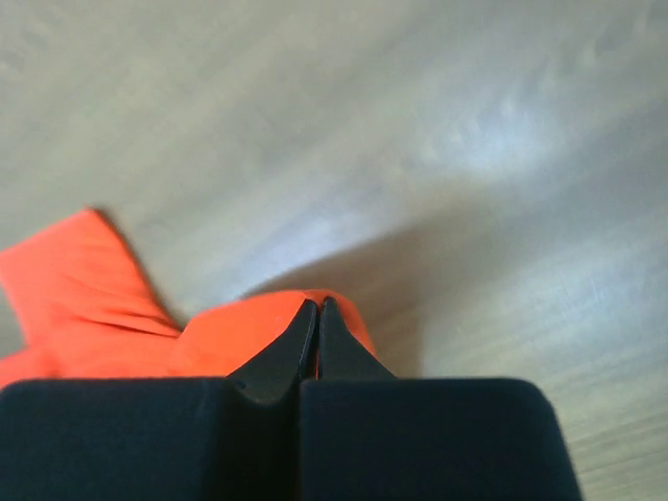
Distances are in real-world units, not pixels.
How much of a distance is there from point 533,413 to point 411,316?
0.240 metres

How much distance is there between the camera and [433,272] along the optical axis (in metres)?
0.260

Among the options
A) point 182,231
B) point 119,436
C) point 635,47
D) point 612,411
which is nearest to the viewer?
point 119,436

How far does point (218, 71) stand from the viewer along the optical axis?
0.281m

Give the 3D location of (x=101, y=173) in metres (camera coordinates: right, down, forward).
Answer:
(-0.186, -0.063, 0.322)

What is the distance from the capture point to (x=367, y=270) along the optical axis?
0.272 meters

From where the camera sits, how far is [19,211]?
35.2 centimetres

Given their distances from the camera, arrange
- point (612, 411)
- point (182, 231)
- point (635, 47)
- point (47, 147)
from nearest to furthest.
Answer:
point (635, 47), point (612, 411), point (182, 231), point (47, 147)

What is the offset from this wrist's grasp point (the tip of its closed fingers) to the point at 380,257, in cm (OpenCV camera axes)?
(3.4, -1.7, 11.9)

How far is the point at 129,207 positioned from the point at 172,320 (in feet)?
0.312

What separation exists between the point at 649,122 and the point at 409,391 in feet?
0.841

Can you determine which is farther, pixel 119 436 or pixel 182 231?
pixel 182 231

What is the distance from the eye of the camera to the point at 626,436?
0.792 feet

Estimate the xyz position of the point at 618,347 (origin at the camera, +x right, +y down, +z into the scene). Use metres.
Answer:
(0.164, 0.055, 0.235)

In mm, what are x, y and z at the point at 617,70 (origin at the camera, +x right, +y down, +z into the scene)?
(150, -98, 217)

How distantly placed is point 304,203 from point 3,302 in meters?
0.313

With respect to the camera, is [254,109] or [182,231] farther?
[182,231]

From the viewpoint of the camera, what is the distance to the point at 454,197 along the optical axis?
9.83 inches

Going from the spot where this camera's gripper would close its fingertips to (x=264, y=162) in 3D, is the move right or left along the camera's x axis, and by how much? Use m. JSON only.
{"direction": "left", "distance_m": 0.044}

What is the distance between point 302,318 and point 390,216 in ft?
0.503

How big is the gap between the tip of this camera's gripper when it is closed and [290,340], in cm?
4.7

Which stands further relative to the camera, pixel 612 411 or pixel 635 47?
pixel 612 411

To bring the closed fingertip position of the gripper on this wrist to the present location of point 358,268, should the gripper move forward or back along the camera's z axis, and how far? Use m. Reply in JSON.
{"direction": "forward", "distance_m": 0.124}

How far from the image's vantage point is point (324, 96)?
26.3cm

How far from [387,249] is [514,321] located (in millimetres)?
89

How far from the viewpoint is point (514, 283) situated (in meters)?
0.247

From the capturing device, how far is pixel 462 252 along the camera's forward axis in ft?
0.829
